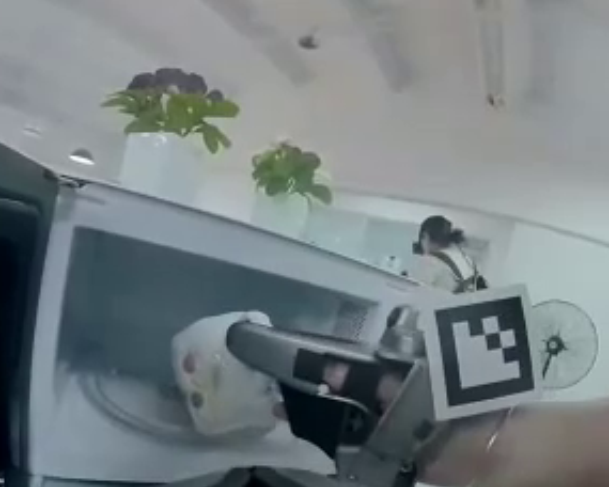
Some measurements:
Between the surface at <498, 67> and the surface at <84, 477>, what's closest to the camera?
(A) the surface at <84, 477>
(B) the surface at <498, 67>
A
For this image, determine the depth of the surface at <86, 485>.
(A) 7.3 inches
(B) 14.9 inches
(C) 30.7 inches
A
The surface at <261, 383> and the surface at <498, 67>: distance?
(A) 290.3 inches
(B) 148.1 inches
B
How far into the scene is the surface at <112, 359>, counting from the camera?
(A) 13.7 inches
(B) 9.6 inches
A
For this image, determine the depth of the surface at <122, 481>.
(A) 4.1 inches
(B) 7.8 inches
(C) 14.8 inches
B
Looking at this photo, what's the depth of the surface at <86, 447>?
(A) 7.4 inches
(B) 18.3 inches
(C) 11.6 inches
A
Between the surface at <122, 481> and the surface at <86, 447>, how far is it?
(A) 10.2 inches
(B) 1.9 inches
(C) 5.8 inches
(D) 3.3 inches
B
